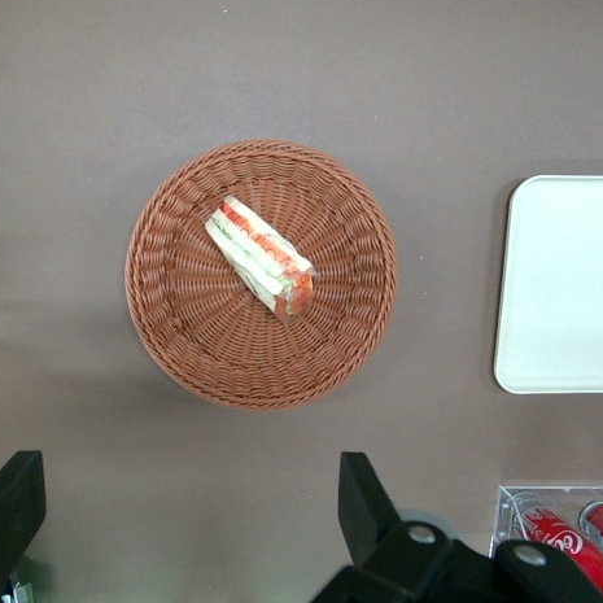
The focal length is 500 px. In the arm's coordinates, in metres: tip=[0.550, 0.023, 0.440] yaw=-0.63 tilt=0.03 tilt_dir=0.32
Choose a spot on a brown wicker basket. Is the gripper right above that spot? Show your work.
Brown wicker basket: at (208, 331)
Where the gripper would land: (214, 292)
Offset right in the picture ≈ -0.008 m
Offset up in the picture ≈ -0.045 m
Picture right, in the arm's axes = (cos(yaw), sin(yaw)) = (cos(-0.63), sin(-0.63)) = (0.808, -0.589)
Picture up, in the arm's axes = (-sin(yaw), cos(yaw)) = (0.589, 0.808)
Move = offset right × picture right + offset up × picture up = -0.008 × (0.808, -0.589) + (-0.045) × (0.589, 0.808) = (-0.033, -0.032) m
Target = tip + move = (0.550, 0.023) + (-0.033, -0.032) = (0.517, -0.009) m
Distance to move = √((-0.033)² + (-0.032)²) = 0.046 m
Lined up (within 0.02 m)? 0.046 ≥ 0.02, so no
